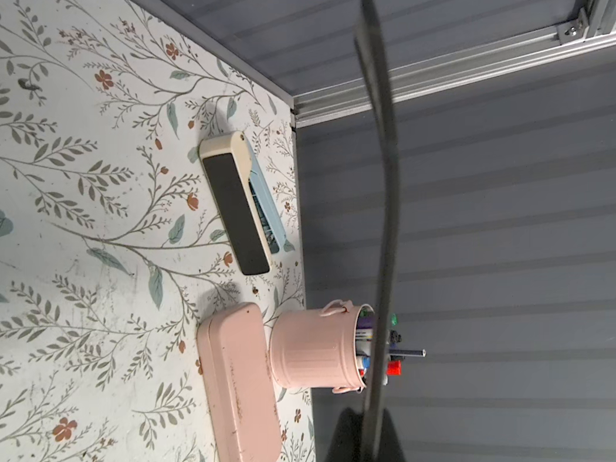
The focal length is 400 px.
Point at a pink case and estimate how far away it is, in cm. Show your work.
Position in the image: (230, 335)
Edges: (207, 403), (273, 392)
Size in the image = √((273 − 207)² + (403 − 392)²) = 67 px
Physical size ≈ 7.0 cm
Distance = focal length × physical size / size in the image = 400 × 7.0 / 67 = 41.8 cm
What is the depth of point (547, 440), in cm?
51.4
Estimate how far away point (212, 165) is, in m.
0.418
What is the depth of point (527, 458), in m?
0.520
